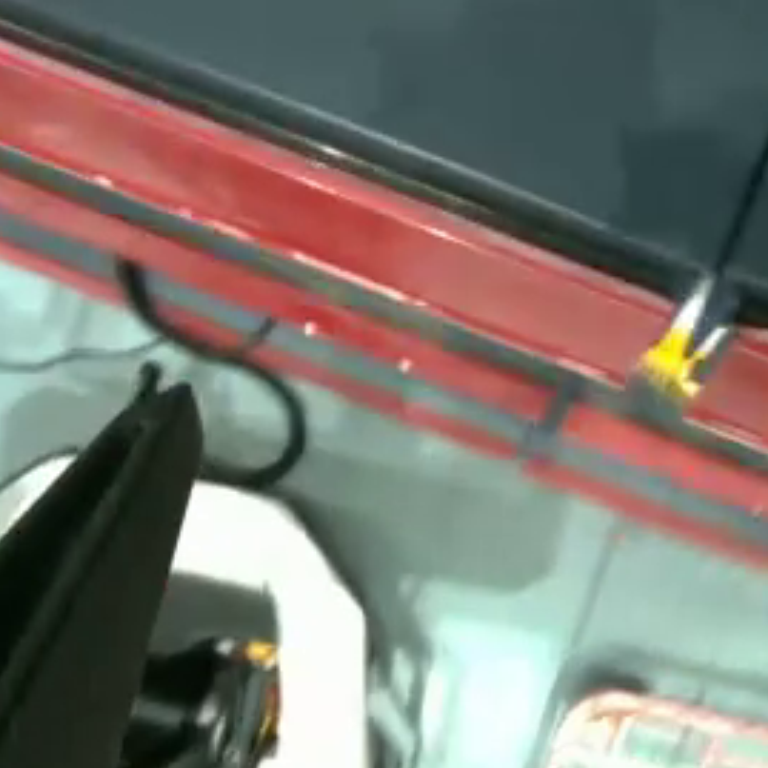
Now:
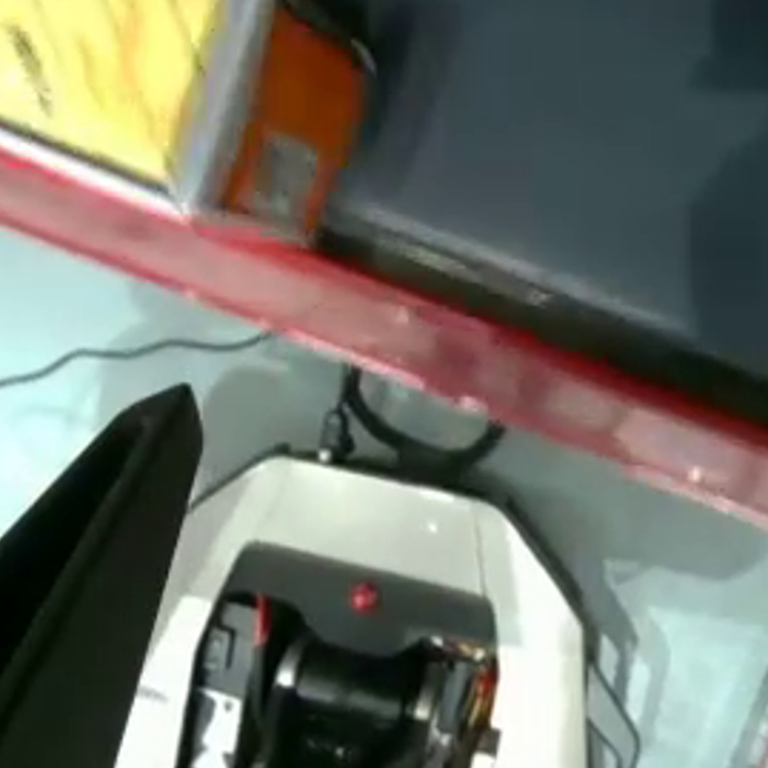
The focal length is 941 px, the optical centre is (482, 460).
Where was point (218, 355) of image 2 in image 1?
[18, 375]
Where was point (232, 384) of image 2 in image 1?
[32, 404]
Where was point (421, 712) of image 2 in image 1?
[203, 718]
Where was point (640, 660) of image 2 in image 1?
[433, 676]
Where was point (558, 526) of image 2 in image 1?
[353, 542]
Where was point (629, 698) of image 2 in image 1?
[422, 713]
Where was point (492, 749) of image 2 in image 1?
[272, 754]
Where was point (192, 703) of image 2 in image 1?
out of view
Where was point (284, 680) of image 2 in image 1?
hidden
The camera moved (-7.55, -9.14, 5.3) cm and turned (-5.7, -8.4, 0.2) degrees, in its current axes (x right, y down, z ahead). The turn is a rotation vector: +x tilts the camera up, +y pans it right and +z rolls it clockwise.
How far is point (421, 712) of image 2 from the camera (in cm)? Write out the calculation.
Match in image 1: (203, 718)
Lens distortion: small
With the camera's turn undone = (203, 718) rotated by (5.7, 8.4, -0.2) degrees = (353, 614)
Disparity in y = 614 - 712 = -98 px
Pixels from centre = 614 - 460 = 154 px
Depth = (focal length * move down - pixels from centre * move ahead) / disparity = (941 * (-9.14) - 154 * 5.3) / (-98) = (-8600.74 - 816.2) / (-98) = -9416.94 / (-98) = 96.1 cm
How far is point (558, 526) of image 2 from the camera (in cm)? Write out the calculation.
Match in image 1: (353, 542)
Lens distortion: small
With the camera's turn undone = (353, 542) rotated by (5.7, 8.4, -0.2) degrees = (492, 448)
Disparity in y = 448 - 526 = -78 px
Pixels from centre = 448 - 460 = -12 px
Depth = (focal length * move down - pixels from centre * move ahead) / disparity = (941 * (-9.14) - (-12) * 5.3) / (-78) = (-8600.74 - (-63.6)) / (-78) = -8537.14 / (-78) = 109.5 cm
